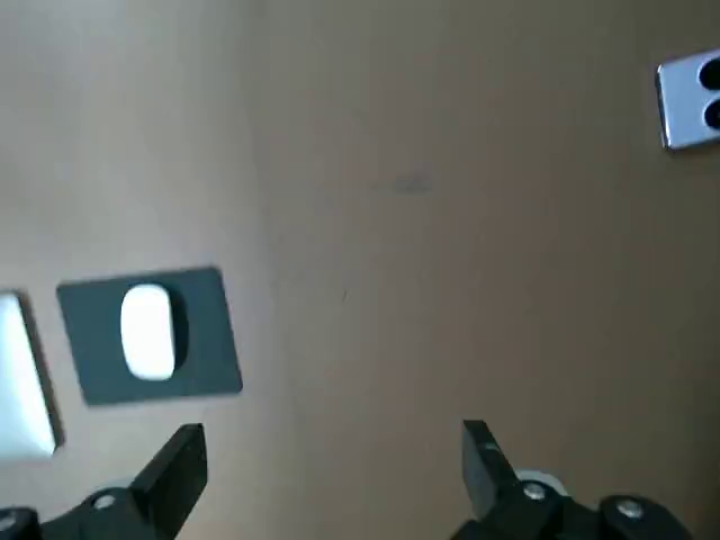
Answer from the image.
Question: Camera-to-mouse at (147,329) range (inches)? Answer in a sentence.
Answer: The mouse at (147,329) appears at a camera distance of 20 in.

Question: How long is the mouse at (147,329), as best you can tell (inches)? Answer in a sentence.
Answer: The maximum extent of the mouse at (147,329) is roughly 5 in.

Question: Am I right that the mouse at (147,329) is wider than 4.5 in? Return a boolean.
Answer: False

